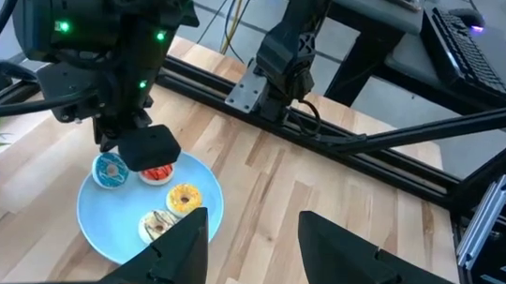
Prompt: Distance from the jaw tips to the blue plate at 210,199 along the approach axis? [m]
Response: 0.292

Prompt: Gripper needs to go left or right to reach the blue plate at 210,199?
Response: left

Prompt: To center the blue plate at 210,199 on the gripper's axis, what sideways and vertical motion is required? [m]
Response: left 0.039, down 0.129

